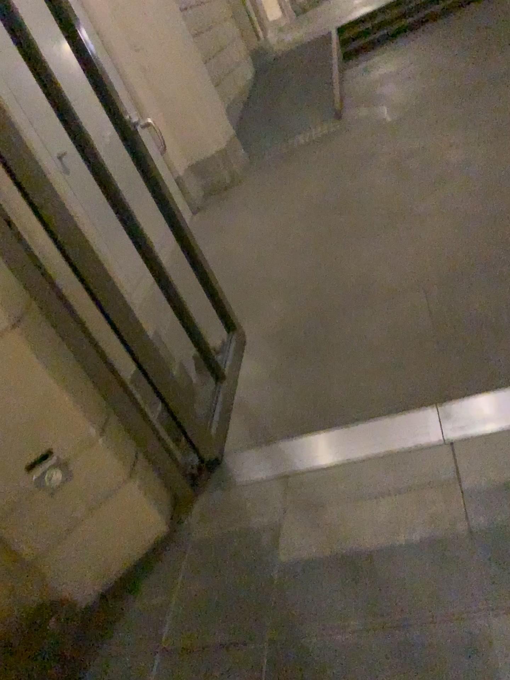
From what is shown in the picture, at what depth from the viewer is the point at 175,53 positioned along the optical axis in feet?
15.2

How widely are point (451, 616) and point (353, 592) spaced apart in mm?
235

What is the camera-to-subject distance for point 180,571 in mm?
1636

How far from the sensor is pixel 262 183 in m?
4.75

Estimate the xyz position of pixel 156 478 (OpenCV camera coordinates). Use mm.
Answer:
(-311, 467, 1812)

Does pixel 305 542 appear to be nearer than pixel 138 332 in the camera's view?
Yes

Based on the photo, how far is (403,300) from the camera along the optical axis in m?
2.33

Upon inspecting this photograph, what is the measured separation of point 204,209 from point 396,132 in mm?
1646

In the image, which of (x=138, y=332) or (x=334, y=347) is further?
(x=334, y=347)

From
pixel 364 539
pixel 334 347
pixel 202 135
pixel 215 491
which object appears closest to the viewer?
pixel 364 539

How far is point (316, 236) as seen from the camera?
3330mm

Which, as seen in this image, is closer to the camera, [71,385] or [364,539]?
[364,539]

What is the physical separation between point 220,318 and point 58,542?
1.20m

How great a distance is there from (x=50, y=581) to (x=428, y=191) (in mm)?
2666

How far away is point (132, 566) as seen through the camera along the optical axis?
5.70 feet

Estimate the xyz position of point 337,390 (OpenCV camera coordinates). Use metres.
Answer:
(0.30, 0.21, 2.02)

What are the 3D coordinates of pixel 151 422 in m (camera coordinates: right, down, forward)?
(-0.36, 0.31, 1.96)

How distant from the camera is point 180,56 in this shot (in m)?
4.66

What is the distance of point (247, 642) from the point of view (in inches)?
53.5

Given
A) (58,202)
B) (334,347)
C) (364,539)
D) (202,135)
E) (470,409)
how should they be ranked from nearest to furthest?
(364,539) < (58,202) < (470,409) < (334,347) < (202,135)

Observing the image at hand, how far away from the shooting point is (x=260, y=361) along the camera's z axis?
2.41 metres

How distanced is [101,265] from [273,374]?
0.89m

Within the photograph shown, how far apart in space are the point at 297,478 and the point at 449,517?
19.4 inches
